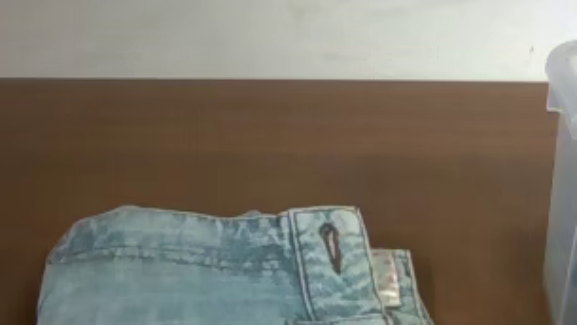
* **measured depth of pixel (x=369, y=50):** 615 millimetres
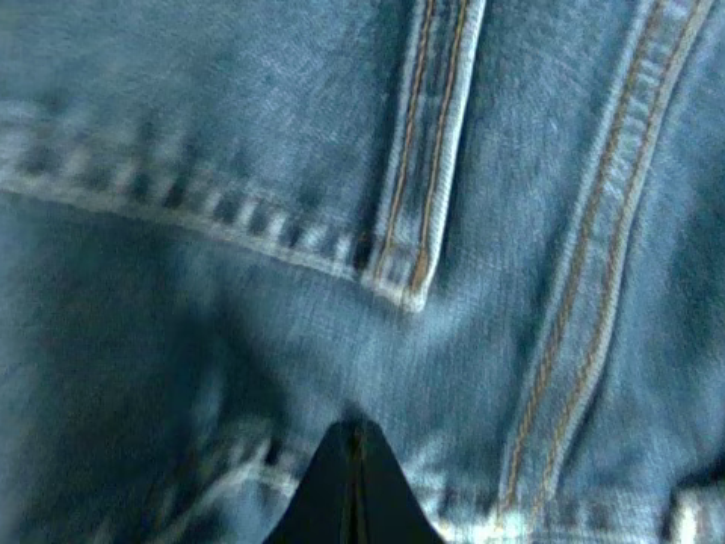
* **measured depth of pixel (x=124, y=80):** 241 millimetres
